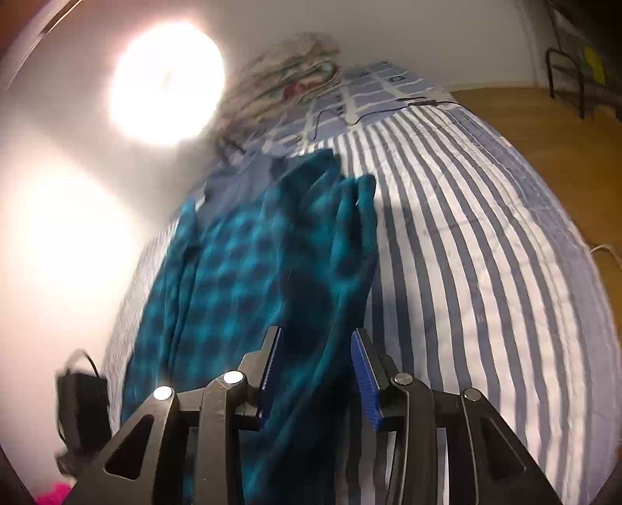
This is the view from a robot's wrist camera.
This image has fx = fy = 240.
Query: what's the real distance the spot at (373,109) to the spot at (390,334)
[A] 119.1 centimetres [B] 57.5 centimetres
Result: [B]
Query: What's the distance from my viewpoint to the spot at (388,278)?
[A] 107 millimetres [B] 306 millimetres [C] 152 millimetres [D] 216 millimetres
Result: [D]
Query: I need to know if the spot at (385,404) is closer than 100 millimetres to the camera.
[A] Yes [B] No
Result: [A]
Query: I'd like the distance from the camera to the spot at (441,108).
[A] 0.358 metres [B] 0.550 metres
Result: [A]
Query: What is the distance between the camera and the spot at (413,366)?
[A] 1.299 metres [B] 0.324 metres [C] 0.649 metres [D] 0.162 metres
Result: [D]
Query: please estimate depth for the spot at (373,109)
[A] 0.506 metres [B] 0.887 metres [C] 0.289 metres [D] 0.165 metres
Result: [A]
